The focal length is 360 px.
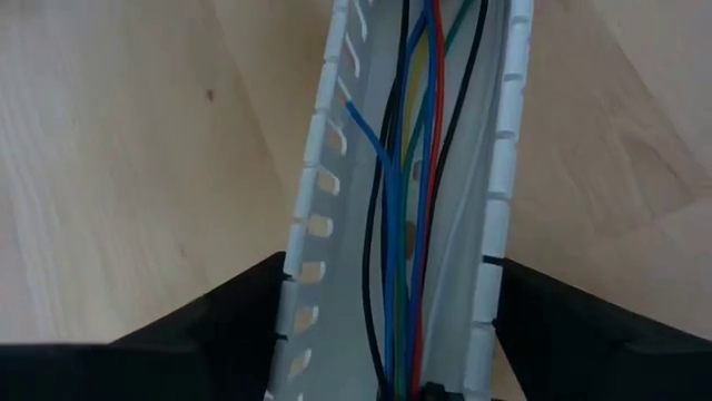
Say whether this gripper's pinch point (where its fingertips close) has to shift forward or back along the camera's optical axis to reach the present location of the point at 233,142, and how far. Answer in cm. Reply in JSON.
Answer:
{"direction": "forward", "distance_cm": 4.1}

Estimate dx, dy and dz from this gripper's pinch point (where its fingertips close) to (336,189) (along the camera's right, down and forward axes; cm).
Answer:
(-1.8, -2.4, 1.2)

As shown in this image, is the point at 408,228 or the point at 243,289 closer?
the point at 243,289

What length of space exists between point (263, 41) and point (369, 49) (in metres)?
0.050

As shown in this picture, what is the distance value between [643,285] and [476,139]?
69mm

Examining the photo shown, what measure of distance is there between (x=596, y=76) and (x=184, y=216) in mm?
166

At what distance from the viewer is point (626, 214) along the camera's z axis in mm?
115

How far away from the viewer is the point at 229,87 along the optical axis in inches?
6.09

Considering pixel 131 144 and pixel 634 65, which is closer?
pixel 634 65

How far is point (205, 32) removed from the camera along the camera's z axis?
0.162 metres

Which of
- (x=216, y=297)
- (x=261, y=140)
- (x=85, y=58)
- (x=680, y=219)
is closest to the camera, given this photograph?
(x=216, y=297)

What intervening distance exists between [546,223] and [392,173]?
5.4cm

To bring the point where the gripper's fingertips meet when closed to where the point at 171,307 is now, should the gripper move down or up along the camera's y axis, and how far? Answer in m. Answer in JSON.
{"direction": "down", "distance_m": 0.023}

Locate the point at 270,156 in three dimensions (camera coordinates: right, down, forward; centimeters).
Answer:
(-3.6, -1.9, 14.6)

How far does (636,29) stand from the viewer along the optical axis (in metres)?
0.123

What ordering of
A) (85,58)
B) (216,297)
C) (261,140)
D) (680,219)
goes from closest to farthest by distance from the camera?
(216,297), (680,219), (261,140), (85,58)

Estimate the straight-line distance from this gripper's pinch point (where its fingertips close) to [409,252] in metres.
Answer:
0.014

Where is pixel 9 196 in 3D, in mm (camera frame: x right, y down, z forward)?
(-170, -3, 173)

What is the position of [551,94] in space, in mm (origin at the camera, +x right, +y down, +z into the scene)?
(68, -38, 126)

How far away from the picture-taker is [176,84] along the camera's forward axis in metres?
0.161

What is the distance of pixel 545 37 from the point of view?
12.9 cm

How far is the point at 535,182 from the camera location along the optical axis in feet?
0.403

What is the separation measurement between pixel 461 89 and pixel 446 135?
0.018 m

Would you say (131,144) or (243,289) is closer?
(243,289)

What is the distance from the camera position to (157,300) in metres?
0.148

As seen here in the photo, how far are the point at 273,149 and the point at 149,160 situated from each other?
5.9cm

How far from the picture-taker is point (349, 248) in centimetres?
12.7
